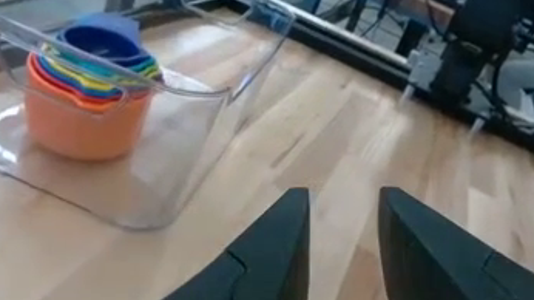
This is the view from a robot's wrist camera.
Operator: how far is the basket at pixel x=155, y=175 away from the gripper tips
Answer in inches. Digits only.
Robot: 9.9
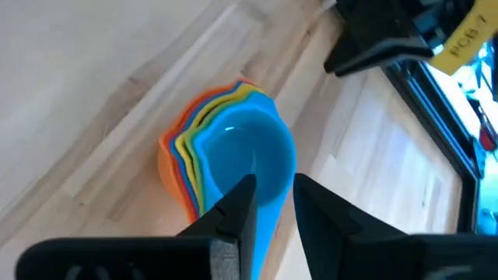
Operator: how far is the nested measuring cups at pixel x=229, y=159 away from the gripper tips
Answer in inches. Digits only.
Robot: 1.9
